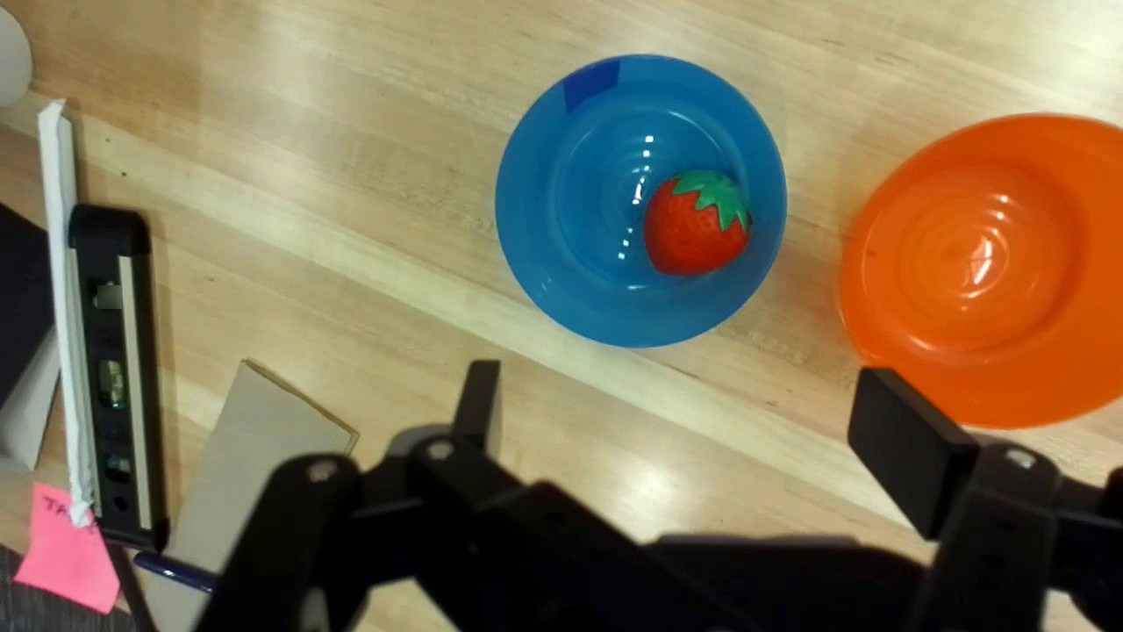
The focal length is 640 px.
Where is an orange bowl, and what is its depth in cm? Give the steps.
Location: (974, 254)
Endpoints: (979, 124), (979, 427)
Apparent size = 427 - 124 = 303 px
Physical size ≈ 12.8 cm
Distance = focal length · physical size / apparent size = 640 · 12.8 / 303 = 27.0 cm
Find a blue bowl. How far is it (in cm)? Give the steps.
Location: (597, 219)
Endpoints: (640, 54), (640, 348)
Apparent size = 348 - 54 = 294 px
Physical size ≈ 13.1 cm
Distance = focal length · physical size / apparent size = 640 · 13.1 / 294 = 28.5 cm
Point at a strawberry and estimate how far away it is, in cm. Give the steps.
Location: (688, 235)
Endpoints: (644, 222), (750, 222)
Apparent size = 750 - 644 = 106 px
Physical size ≈ 4.4 cm
Distance = focal length · physical size / apparent size = 640 · 4.4 / 106 = 26.6 cm
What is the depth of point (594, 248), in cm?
31.9
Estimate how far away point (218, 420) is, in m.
0.40
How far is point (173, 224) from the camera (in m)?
0.37
